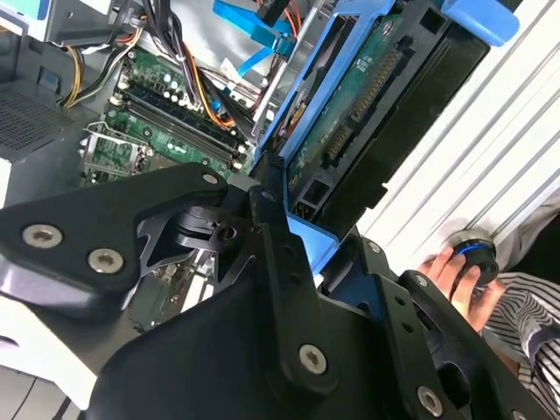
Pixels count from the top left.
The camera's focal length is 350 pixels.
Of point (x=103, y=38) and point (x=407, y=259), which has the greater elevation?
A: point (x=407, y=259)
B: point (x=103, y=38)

B

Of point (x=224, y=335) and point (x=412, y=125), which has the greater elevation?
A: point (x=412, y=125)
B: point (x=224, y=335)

B

